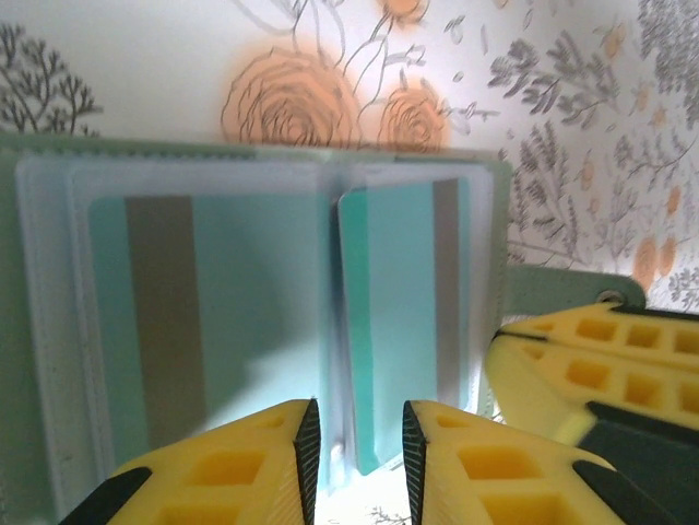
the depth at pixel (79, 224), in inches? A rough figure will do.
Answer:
Approximately 3 in
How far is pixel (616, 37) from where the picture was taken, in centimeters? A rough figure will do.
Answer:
Approximately 20 cm
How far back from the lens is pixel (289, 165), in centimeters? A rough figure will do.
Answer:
Approximately 10 cm
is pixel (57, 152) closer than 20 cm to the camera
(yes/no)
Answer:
Yes
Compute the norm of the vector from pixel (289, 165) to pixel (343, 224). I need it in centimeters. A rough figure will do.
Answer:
Approximately 2 cm
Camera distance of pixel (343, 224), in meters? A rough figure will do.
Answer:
Approximately 0.11 m
